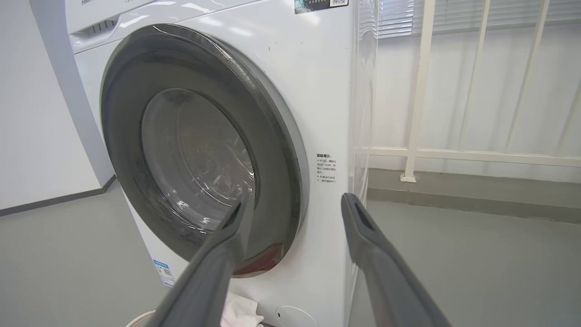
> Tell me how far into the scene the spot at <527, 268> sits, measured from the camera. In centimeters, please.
60.9 cm
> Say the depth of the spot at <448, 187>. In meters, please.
0.965 m
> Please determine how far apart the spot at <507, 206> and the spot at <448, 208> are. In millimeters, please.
213 mm
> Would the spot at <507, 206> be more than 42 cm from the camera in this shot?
Yep
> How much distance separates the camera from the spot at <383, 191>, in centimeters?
98.4 cm
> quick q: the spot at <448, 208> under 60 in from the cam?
Yep
